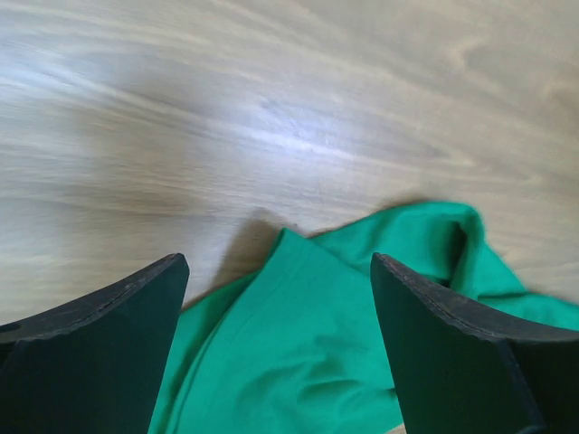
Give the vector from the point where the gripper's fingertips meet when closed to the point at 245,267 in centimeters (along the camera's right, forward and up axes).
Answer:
(-2.3, 7.0, -1.2)

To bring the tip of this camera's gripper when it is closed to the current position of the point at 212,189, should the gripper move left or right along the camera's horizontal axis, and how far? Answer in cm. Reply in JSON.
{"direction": "left", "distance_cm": 3.9}

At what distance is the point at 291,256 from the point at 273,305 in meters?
0.04

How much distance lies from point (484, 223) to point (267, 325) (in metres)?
0.21

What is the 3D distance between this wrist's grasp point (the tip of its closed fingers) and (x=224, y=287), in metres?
0.08

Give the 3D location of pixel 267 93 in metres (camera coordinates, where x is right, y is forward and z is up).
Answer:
(-0.014, 0.197, 0.072)

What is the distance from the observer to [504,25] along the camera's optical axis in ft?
0.84

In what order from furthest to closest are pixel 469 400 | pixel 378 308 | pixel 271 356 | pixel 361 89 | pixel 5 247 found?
pixel 271 356
pixel 361 89
pixel 5 247
pixel 378 308
pixel 469 400

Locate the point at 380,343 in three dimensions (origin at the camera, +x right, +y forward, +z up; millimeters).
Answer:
(71, 285, -98)

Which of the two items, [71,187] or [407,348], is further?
[71,187]

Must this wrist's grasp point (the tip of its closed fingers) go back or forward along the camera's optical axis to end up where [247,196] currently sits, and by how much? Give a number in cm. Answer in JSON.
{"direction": "forward", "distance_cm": 5.8}

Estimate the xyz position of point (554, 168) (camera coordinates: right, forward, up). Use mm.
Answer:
(245, 326, 50)

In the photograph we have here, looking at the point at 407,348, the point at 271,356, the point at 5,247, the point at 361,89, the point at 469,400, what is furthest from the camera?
the point at 271,356

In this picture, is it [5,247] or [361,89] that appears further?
[361,89]

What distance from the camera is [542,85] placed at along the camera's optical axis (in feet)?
0.95

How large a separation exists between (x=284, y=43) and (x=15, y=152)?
0.14 metres

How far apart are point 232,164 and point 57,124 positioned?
0.277 ft

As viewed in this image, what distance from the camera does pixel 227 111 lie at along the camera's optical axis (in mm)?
190

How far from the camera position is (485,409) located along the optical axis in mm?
67

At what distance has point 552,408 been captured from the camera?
53mm

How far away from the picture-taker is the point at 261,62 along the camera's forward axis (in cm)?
19.1

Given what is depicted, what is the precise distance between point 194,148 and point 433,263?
0.653 feet

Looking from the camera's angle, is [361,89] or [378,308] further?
[361,89]

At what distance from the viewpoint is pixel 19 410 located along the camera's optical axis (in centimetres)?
6.3

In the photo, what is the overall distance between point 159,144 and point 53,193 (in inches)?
2.14

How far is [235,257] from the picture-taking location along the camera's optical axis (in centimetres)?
21.4

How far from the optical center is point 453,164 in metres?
0.27
